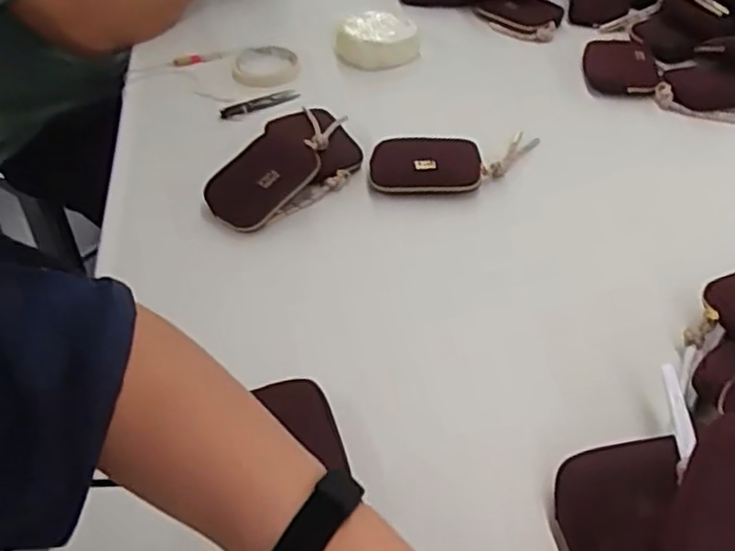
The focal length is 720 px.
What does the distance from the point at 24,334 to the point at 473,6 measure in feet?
3.03

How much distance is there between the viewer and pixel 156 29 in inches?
41.53

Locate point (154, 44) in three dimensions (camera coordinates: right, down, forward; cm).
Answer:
(-30.3, -32.8, 101.4)

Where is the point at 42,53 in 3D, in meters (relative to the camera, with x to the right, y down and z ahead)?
(-0.480, -0.328, 1.053)

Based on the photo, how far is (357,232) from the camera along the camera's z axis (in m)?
0.74

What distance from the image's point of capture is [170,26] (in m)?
1.06

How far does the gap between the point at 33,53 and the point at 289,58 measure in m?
0.40

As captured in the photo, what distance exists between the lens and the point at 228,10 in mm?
1061

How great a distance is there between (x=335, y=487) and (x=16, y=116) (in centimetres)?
105.5

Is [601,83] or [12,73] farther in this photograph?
[12,73]

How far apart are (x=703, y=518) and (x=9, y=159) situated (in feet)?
3.87

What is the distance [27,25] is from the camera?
1.01m

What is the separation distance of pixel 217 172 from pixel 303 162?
0.09 metres

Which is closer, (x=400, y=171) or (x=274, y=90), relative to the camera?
(x=400, y=171)

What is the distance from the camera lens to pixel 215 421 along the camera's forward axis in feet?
1.15

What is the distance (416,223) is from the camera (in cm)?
73.1

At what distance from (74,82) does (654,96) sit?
2.781 ft

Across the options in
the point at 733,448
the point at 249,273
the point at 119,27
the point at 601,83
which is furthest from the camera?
the point at 119,27

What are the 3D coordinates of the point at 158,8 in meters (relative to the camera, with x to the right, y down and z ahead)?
(-0.305, -0.390, 1.042)

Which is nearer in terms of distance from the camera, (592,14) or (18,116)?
(592,14)

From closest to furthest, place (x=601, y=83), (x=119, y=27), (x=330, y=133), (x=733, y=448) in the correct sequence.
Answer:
1. (x=733, y=448)
2. (x=330, y=133)
3. (x=601, y=83)
4. (x=119, y=27)

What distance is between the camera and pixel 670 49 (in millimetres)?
944

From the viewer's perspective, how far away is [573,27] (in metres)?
1.01
